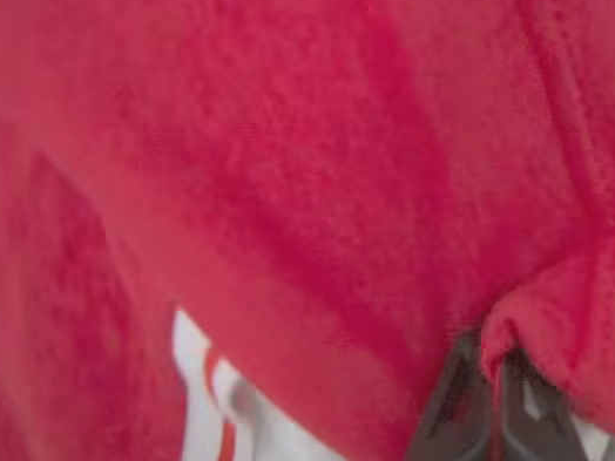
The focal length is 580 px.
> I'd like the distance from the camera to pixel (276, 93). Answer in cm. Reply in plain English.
Maybe 11.3 centimetres.
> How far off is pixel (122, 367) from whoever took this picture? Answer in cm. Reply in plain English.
Pixel (122, 367) sits about 14.8 centimetres away.
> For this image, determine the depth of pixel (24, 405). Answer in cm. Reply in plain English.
Its depth is about 16.1 centimetres.
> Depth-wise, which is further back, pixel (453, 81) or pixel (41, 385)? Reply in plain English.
Pixel (41, 385) sits farther back.
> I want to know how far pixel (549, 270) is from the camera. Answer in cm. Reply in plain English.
Its depth is about 9.4 centimetres.
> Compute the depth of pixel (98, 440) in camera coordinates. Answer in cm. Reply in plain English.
Roughly 15.5 centimetres from the viewpoint.
